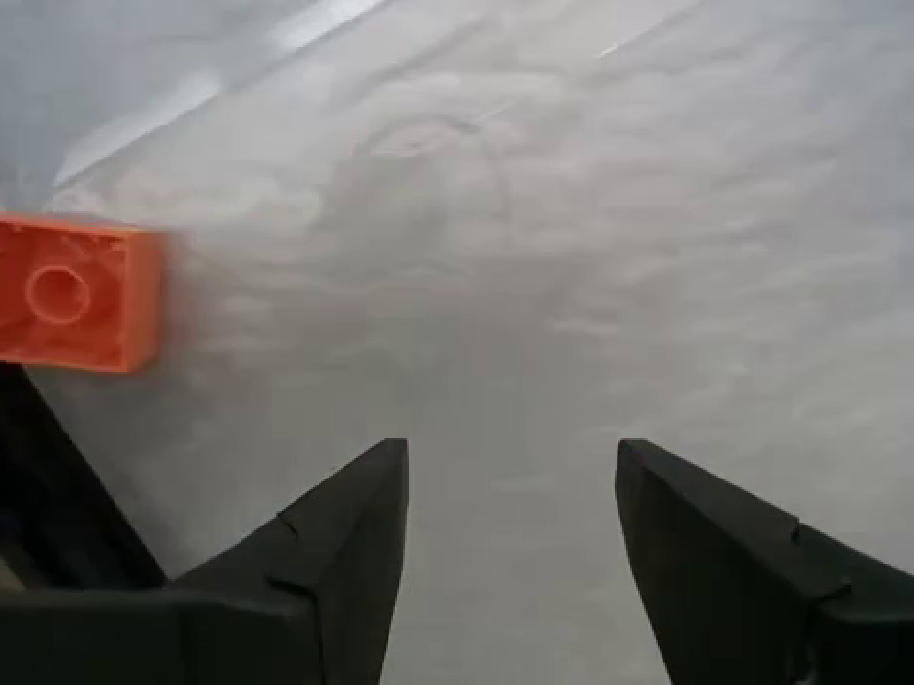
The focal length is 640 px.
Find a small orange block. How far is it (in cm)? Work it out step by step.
Pixel: (67, 294)
Endpoints: (66, 367), (72, 216)
Size in pixels = √((72 − 66)² + (367 − 216)²) = 151 px
Physical size ≈ 3.3 cm
Depth = focal length × physical size / size in pixels = 640 × 3.3 / 151 = 14.0 cm
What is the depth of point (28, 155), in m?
0.153
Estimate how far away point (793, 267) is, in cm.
17.6
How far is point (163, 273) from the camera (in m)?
0.162
